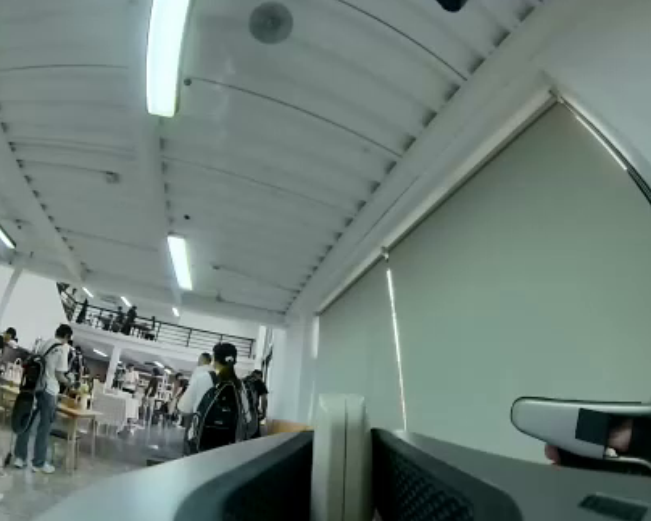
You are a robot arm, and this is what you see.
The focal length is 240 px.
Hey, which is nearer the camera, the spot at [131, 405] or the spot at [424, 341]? The spot at [424, 341].
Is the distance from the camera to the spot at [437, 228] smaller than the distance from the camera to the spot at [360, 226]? yes
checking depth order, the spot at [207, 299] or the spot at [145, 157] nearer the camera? The spot at [145, 157] is closest.
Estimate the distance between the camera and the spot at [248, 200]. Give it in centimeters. Around 253 centimeters.
